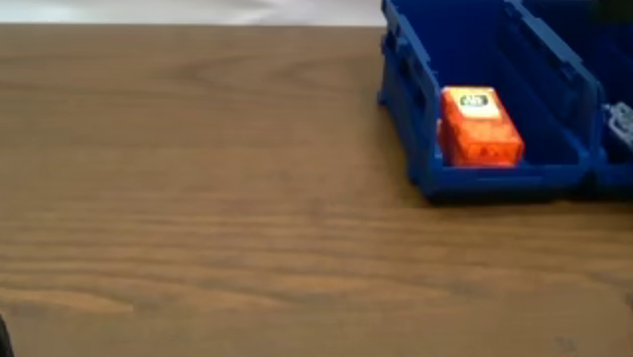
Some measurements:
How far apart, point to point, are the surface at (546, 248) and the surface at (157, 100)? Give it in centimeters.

It's about 29.6 cm.

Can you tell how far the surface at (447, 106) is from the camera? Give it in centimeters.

The camera is 41.2 cm from the surface at (447, 106).

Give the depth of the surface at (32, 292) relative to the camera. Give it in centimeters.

About 33.0 cm.

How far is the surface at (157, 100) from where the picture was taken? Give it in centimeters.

Roughly 49.0 cm.

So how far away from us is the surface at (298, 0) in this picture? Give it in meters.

Approximately 0.602 m.

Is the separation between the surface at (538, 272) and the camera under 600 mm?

Yes.

